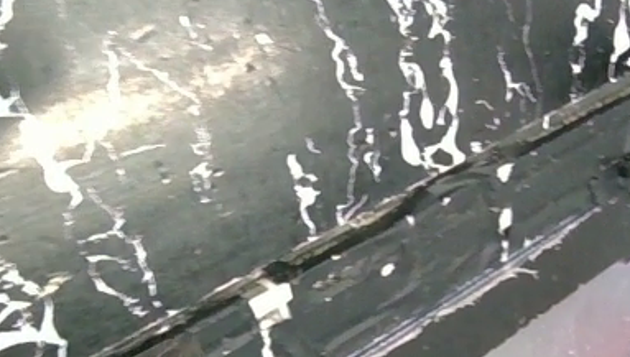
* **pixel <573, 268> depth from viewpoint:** 18.5 inches
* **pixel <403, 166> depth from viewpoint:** 14.5 inches
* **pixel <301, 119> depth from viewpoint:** 13.0 inches
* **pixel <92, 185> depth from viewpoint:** 11.3 inches
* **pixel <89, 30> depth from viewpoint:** 10.8 inches
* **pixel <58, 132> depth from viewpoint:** 10.9 inches
